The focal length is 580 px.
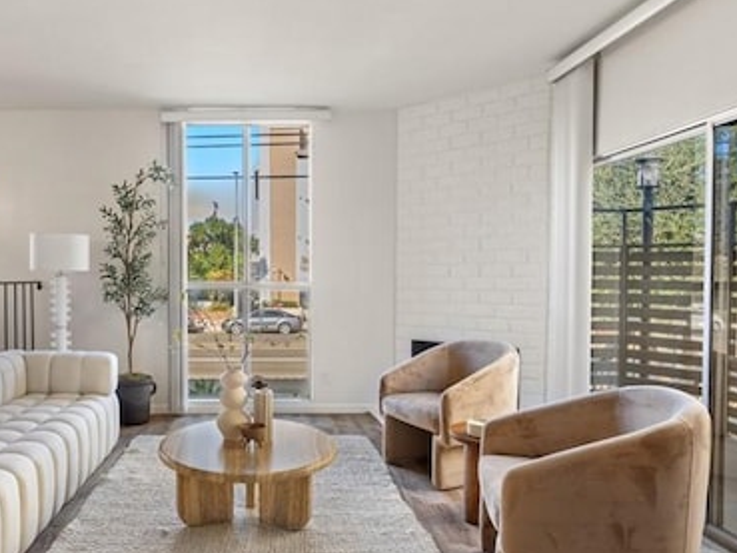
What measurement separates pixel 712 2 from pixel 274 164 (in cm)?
314

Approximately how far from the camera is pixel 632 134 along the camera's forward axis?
363 cm

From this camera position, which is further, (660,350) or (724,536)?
(660,350)

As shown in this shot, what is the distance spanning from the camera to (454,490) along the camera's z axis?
338cm

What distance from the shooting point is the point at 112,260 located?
15.2 feet

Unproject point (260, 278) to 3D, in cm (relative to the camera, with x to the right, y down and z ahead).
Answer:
(-97, 2, 501)

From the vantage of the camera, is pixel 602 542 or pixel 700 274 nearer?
pixel 602 542

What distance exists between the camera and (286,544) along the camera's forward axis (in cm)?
249

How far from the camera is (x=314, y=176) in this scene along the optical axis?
4988 mm

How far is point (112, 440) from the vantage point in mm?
3507

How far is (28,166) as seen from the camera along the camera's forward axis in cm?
455

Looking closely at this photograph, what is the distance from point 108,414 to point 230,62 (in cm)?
241

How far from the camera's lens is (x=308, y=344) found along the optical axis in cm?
503

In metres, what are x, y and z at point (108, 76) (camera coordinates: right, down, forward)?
(-1.84, -1.41, 3.86)

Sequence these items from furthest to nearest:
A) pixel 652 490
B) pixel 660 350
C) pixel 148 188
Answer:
1. pixel 148 188
2. pixel 660 350
3. pixel 652 490

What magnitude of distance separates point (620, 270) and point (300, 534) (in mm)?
2488

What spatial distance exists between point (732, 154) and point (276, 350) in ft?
11.2

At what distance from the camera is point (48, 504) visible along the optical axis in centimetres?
238

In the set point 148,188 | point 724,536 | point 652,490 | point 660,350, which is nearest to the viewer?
point 652,490

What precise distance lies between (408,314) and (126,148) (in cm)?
276

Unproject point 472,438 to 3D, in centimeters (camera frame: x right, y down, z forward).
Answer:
(47, 77, 287)

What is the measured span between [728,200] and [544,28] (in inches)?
53.1

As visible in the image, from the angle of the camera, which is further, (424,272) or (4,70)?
(424,272)
